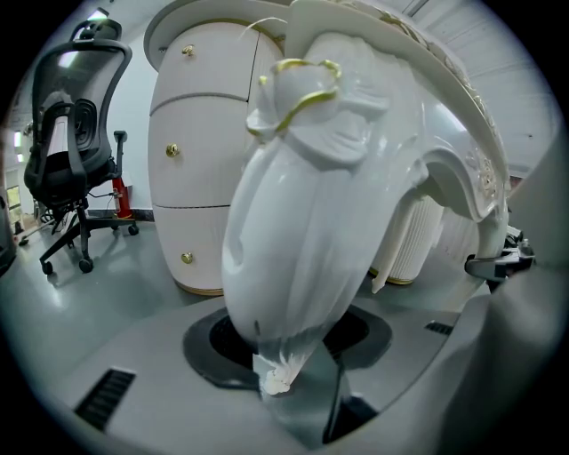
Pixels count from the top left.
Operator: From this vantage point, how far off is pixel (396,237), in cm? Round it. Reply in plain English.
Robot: The distance between the lens and pixel (396,237) is 32 cm.
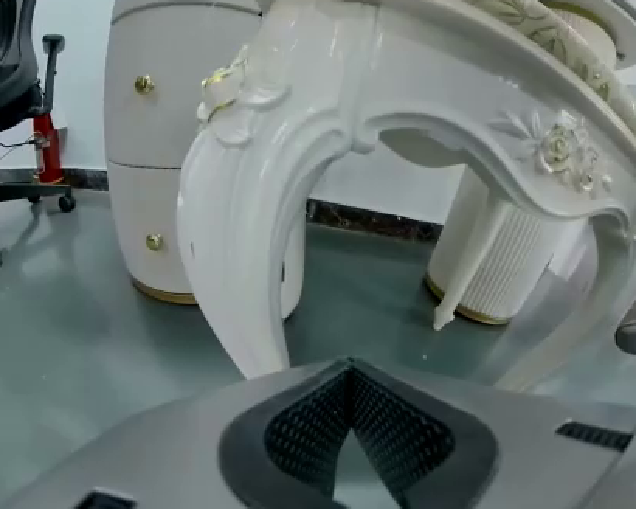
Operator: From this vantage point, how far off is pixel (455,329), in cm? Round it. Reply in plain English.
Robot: The distance between the lens and pixel (455,329) is 44 cm.
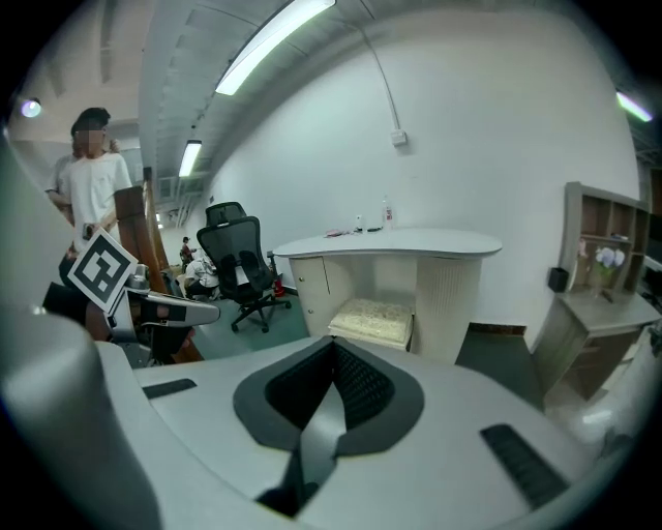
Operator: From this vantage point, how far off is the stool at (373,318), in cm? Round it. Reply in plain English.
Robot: The distance between the lens and the stool at (373,318) is 66 cm.
